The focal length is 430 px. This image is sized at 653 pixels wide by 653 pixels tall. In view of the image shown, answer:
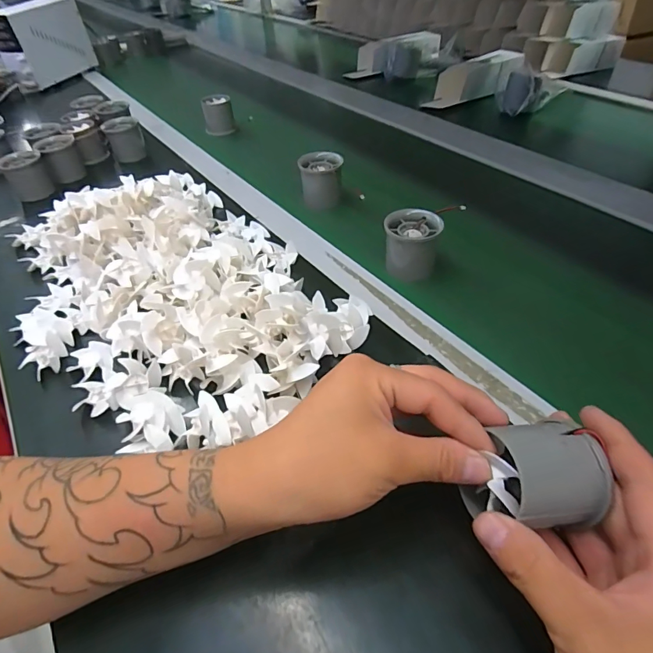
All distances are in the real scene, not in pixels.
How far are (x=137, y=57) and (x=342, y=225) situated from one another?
43.21 inches

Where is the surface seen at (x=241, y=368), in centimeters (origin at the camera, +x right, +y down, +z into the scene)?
(-6.7, 3.3, 34.3)

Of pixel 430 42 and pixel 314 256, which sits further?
pixel 430 42

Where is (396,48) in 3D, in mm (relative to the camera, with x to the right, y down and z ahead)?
(146, -584, 909)

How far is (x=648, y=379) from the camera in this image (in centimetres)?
41.0

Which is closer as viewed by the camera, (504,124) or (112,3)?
(504,124)

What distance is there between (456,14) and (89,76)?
3.011 ft

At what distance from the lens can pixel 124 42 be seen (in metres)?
1.245

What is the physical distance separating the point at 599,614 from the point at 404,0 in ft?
4.355

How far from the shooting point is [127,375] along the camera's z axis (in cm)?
34.9

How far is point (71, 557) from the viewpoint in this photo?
217mm

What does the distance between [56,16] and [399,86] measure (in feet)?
2.666

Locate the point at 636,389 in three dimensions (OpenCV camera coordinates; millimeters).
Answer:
(297, 60, 415)

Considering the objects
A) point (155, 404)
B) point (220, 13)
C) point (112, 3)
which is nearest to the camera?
point (155, 404)

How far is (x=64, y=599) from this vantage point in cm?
22.2

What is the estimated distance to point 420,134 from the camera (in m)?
0.724

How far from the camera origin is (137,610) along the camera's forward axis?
24.3 centimetres

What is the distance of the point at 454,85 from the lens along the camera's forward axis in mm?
792

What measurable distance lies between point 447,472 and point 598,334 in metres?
0.302

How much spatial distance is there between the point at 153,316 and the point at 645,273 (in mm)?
473

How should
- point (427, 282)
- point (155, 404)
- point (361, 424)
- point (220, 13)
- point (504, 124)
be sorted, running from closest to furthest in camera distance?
1. point (361, 424)
2. point (155, 404)
3. point (427, 282)
4. point (504, 124)
5. point (220, 13)

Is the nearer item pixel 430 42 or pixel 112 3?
pixel 430 42

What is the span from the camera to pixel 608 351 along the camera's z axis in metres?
0.425
